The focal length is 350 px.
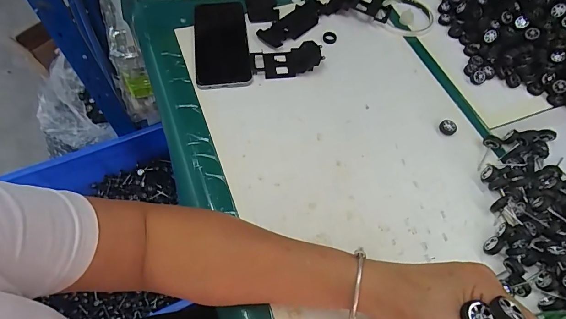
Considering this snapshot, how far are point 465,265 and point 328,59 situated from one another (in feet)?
1.080

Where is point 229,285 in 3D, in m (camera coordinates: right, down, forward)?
(-0.046, 0.108, 0.300)

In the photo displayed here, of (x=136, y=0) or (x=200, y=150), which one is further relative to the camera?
(x=136, y=0)

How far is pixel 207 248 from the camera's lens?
0.982 feet

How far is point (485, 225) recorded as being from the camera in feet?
1.258

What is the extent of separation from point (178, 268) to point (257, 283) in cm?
6.9

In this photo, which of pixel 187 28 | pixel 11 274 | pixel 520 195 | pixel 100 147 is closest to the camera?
pixel 11 274

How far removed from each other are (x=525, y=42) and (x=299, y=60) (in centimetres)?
31.4

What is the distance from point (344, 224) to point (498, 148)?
22.1 centimetres

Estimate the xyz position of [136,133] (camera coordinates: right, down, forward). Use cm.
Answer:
(-40.0, -7.0, 95.4)

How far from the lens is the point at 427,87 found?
476 mm

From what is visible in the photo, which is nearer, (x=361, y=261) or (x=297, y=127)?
(x=361, y=261)

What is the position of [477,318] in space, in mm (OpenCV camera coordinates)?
(124, 102, 224)

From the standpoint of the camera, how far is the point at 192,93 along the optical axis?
0.463 meters

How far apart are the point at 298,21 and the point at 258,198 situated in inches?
11.43

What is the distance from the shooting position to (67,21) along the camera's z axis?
66.2cm

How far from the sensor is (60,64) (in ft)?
3.675

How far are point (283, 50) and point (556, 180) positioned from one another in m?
0.372

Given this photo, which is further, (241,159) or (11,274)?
(241,159)

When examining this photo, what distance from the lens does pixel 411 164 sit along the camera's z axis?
0.419 meters

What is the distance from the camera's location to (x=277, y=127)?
1.434 ft

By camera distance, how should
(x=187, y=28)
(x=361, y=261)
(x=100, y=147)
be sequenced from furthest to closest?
1. (x=100, y=147)
2. (x=187, y=28)
3. (x=361, y=261)

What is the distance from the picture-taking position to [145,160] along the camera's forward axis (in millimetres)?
1023
